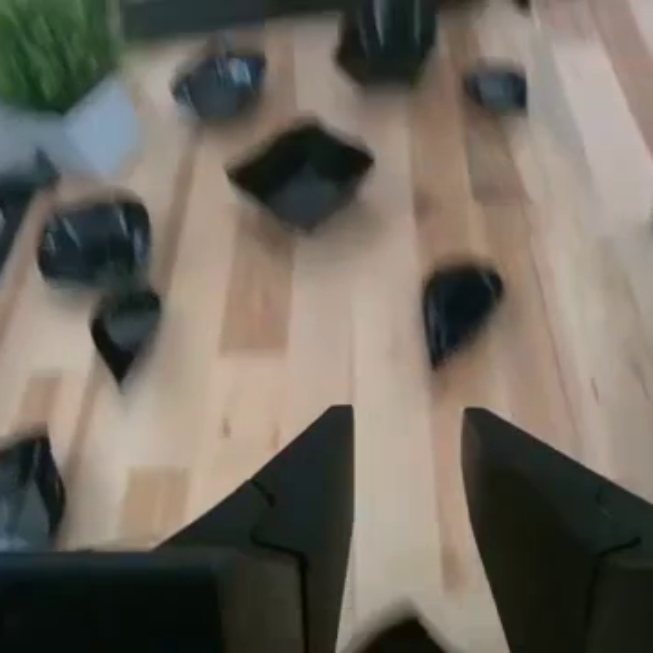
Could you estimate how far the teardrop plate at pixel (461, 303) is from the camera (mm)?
Roughly 365 mm.

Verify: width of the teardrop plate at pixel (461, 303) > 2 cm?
yes

